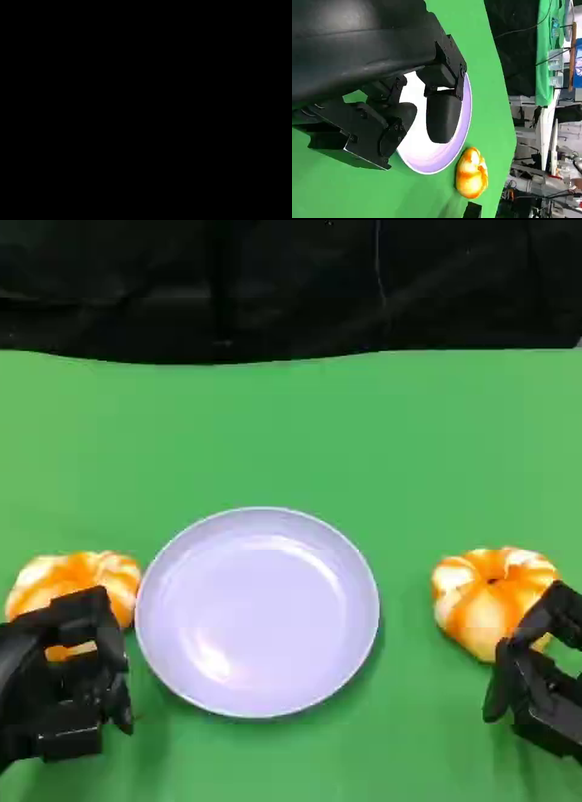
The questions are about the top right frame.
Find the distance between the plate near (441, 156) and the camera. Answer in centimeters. 30.8cm
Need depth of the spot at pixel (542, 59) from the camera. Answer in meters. 0.789m
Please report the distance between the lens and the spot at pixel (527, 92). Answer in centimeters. 93.5cm
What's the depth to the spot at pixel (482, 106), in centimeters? 45.3cm
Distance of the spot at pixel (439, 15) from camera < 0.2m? no
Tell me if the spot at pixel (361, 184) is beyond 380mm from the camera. no
